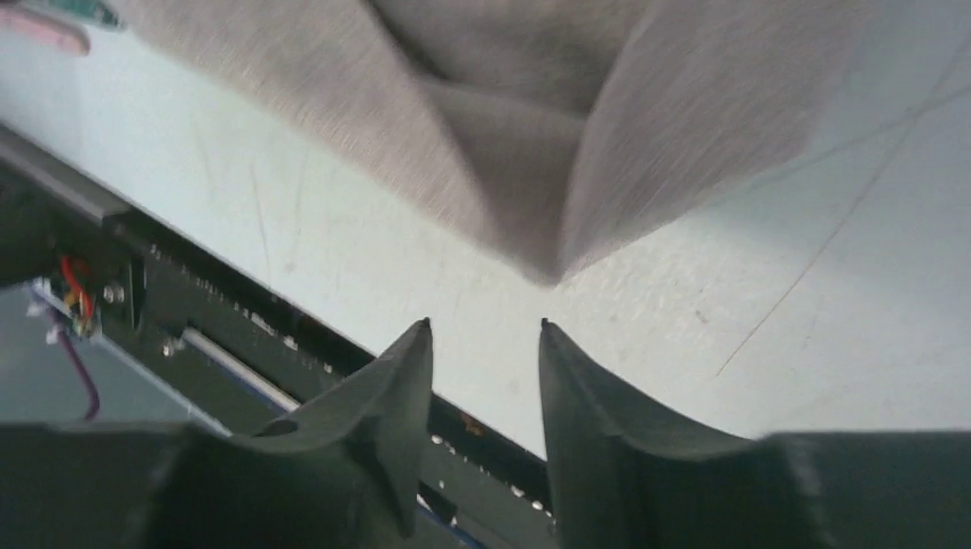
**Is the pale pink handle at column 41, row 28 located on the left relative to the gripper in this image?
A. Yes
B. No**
A

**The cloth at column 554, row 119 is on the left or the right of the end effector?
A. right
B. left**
A

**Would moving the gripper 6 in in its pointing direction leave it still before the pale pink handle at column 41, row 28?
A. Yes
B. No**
A

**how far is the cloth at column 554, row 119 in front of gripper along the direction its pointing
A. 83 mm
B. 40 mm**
A

